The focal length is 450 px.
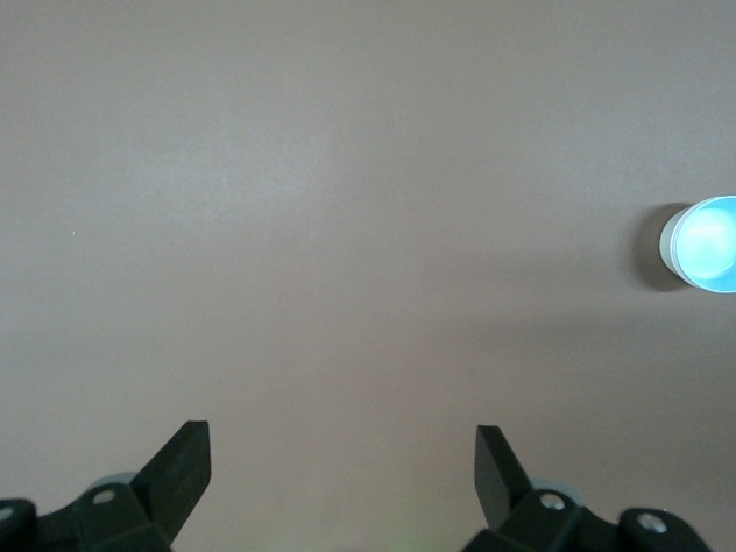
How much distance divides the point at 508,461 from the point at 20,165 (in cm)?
77.3

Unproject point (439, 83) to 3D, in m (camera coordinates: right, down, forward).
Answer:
(0.095, -0.257, 0.601)

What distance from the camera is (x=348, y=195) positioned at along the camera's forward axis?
625 millimetres

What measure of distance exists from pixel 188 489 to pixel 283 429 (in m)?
0.566

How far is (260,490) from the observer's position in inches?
27.03

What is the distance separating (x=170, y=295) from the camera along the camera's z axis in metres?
0.656

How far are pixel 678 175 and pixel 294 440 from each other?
65.6cm

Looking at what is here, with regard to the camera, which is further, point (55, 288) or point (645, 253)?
point (55, 288)

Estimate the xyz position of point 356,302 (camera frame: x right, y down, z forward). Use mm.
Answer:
(-16, 37, 643)

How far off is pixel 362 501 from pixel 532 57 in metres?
0.675

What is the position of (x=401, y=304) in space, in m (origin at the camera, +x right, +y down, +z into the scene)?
(0.047, 0.041, 0.640)

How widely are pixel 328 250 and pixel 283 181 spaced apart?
115mm

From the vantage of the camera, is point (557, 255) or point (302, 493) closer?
point (557, 255)

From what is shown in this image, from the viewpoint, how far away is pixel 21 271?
663 millimetres

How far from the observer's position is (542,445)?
2.141ft

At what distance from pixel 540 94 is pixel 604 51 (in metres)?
0.097

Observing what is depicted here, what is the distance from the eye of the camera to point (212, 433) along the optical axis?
67.9 centimetres

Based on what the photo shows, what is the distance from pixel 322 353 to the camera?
0.655 m

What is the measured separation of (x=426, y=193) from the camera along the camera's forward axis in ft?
2.032

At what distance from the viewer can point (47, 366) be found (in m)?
0.679
